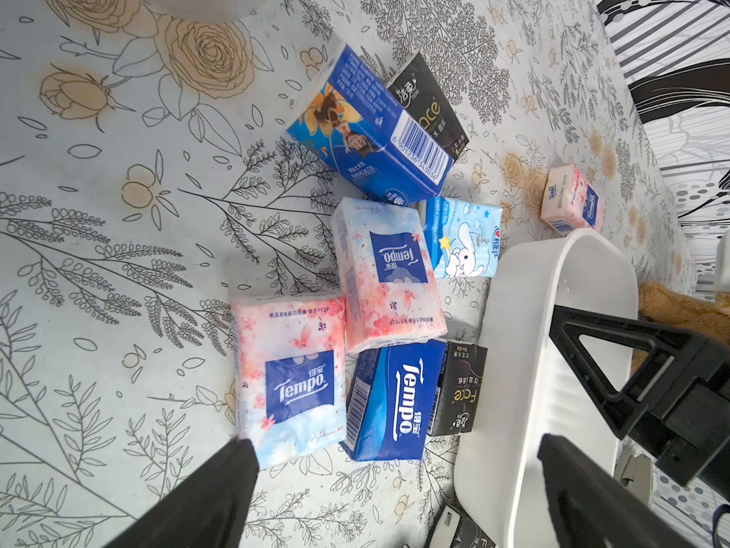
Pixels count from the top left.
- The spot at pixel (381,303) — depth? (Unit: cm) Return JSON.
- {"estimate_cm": 15.0}
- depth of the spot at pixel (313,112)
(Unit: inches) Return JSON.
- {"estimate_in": 5.6}
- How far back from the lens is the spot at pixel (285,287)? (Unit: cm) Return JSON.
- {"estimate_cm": 17.6}
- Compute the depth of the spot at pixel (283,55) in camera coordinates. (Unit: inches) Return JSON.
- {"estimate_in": 6.7}
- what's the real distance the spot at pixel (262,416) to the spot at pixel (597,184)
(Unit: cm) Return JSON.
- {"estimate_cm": 42.6}
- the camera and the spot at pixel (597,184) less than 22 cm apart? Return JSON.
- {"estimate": false}
